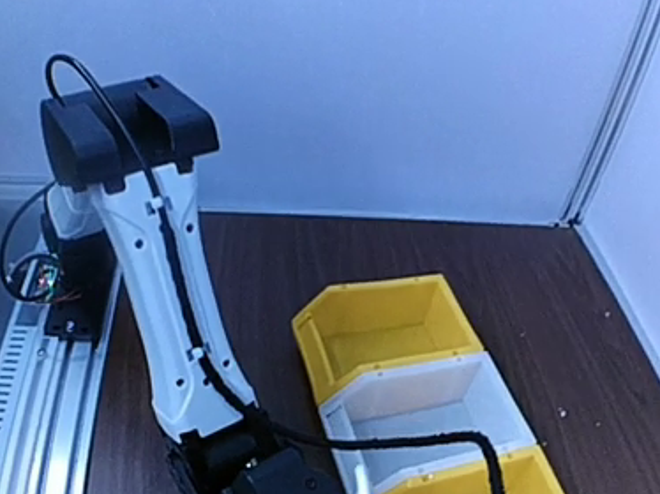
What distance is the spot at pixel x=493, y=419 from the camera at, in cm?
58.7 centimetres
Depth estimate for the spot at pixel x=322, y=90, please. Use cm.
81.3 centimetres
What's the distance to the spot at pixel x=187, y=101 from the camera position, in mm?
374 millimetres
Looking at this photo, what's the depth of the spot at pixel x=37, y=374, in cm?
59.8 centimetres
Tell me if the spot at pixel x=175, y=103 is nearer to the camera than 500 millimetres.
Yes
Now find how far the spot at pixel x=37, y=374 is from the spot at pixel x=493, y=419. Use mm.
492 millimetres
